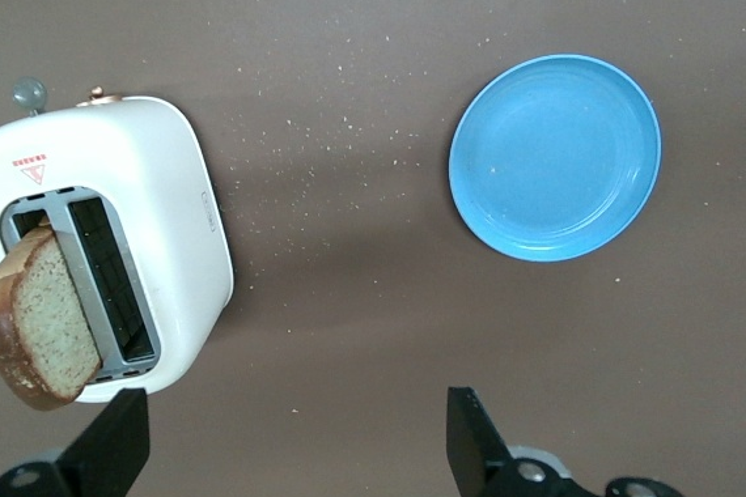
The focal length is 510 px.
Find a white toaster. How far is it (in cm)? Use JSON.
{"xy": [159, 216], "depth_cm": 35.9}
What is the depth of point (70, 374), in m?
0.34
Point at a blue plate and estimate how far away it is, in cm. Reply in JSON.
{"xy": [556, 156], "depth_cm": 49.0}
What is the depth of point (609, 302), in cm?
53.7
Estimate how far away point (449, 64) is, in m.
0.48
